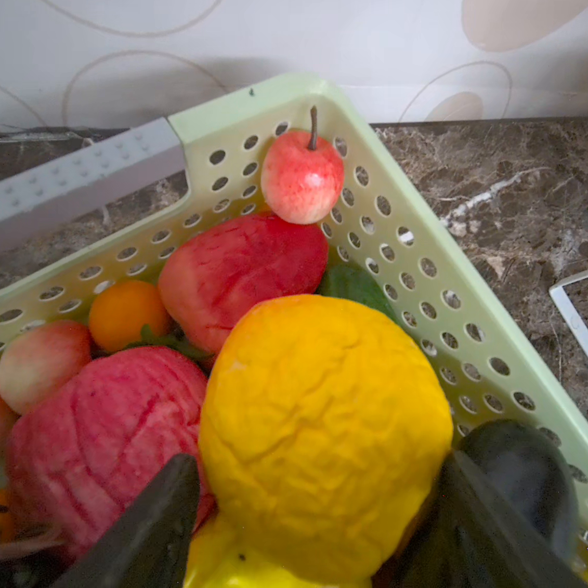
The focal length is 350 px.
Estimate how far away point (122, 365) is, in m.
0.112
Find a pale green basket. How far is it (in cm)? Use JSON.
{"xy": [385, 231], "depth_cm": 14.9}
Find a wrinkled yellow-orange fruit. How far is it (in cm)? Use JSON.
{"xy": [326, 426], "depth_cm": 8.0}
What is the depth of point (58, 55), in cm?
17.3
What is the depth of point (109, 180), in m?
0.109
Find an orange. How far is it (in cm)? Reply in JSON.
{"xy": [129, 307], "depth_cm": 14.8}
